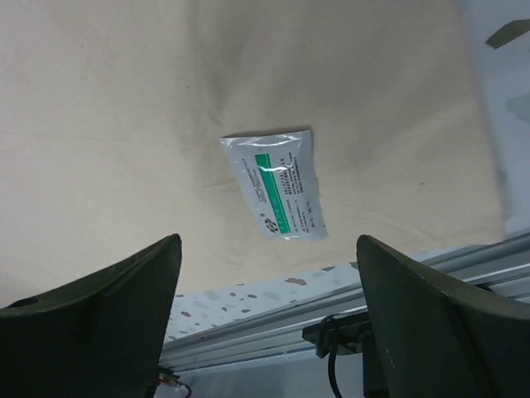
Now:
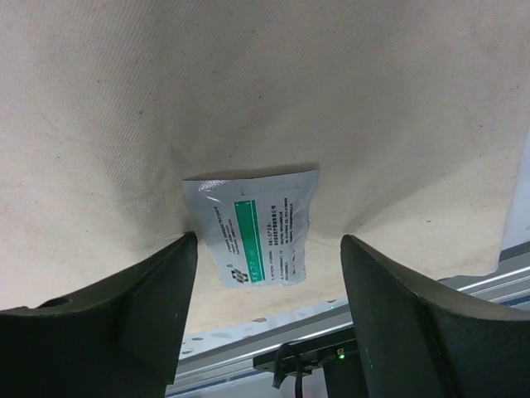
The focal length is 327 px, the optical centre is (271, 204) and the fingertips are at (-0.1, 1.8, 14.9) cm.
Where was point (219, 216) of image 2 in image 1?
[247, 167]
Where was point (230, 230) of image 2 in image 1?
[256, 180]
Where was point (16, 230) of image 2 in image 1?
[127, 172]
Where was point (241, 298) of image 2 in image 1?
[277, 252]
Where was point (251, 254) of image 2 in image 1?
[274, 203]
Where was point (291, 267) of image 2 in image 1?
[308, 218]
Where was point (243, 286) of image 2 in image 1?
[276, 237]
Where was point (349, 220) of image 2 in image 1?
[350, 178]
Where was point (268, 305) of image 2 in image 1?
[301, 262]
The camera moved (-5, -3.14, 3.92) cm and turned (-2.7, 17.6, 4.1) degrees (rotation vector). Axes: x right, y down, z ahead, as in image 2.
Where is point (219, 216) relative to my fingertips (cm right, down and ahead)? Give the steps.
Same point in image 1: (247, 167)
Lens distortion: small
Corrected for the turn = (247, 167) rotated by (2.7, -17.6, -4.1) degrees = (136, 154)
Disparity in x = 136 − 219 = -83 px
Pixels from centre = 136 − 271 = -135 px
Depth = (focal length × move right − pixels from centre × move ahead) ÷ disparity = (327 × (-5) − (-135) × 3.92) ÷ (-83) = (-1635 − (-529.2)) ÷ (-83) = -1105.8 ÷ (-83) = 13.3 cm
Right of the camera = (x − centre x) × depth ÷ focal length = (219 − 271) × 13.3 ÷ 327 = -2.1 cm
Down from the camera = (y − centre y) × depth ÷ focal length = (216 − 204) × 13.3 ÷ 327 = 0.5 cm
From the fingertips = (right, down, depth) − fingertips = (-2.1, 0.5, 13.3) − (-0.1, 1.8, 14.9) = (-2.0, -1.3, -1.6) cm
Is that point where the fingertips would close? no
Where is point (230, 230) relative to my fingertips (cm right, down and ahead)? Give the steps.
Same point in image 1: (256, 180)
Lens distortion: small
Corrected for the turn = (256, 180) rotated by (2.7, -17.6, -4.1) degrees = (148, 167)
Disparity in x = 148 − 230 = -82 px
Pixels from centre = 148 − 271 = -123 px
Depth = (focal length × move right − pixels from centre × move ahead) ÷ disparity = (327 × (-5) − (-123) × 3.92) ÷ (-82) = (-1635 − (-482.16)) ÷ (-82) = -1152.84 ÷ (-82) = 14.1 cm
Right of the camera = (x − centre x) × depth ÷ focal length = (230 − 271) × 14.1 ÷ 327 = -1.8 cm
Down from the camera = (y − centre y) × depth ÷ focal length = (230 − 204) × 14.1 ÷ 327 = 1.1 cm
From the fingertips = (right, down, depth) − fingertips = (-1.8, 1.1, 14.1) − (-0.1, 1.8, 14.9) = (-1.7, -0.7, -0.8) cm
Is that point where the fingertips would close? maybe
